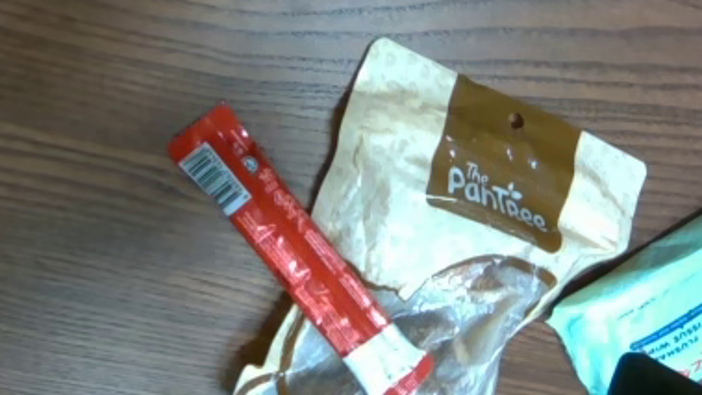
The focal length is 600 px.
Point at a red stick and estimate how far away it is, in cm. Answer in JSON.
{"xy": [284, 256], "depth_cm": 26.8}
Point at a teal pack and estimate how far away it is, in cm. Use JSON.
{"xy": [691, 301], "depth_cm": 29.4}
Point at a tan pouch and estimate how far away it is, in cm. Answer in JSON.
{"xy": [495, 182], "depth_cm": 26.5}
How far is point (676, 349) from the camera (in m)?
0.297
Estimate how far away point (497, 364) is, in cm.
29.3
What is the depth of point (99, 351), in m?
0.286
